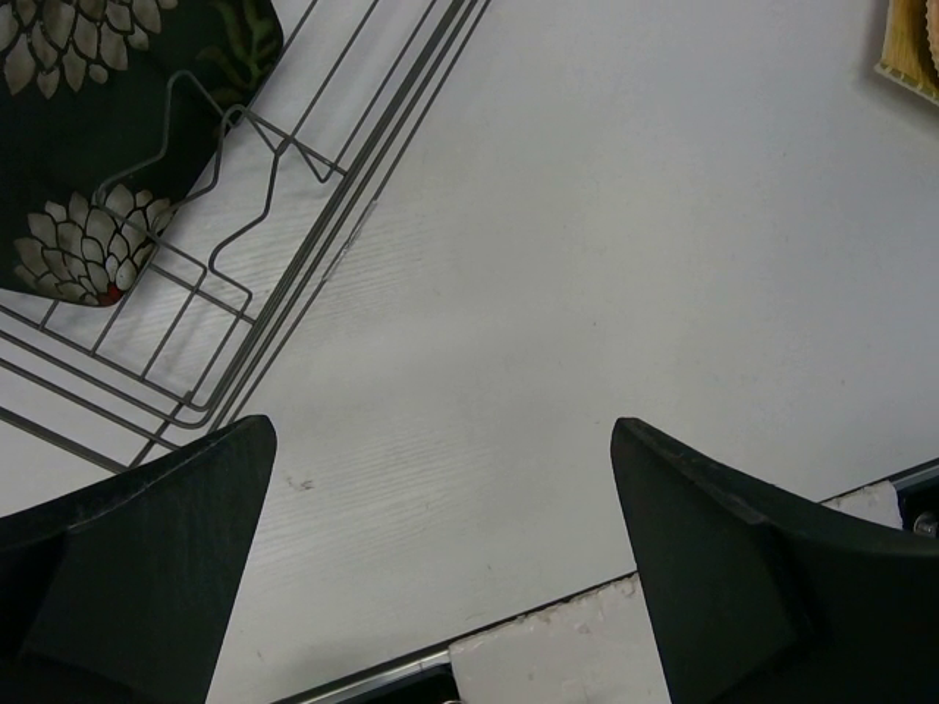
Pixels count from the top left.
Query: Which side of the dark square flowered plate at column 81, row 132 would you tap to send it away from the middle of the picture, right or left?
Result: right
Query: Does the right side of the frame lie nearer to the white base plate at column 616, row 653 than the left side does?
Result: yes
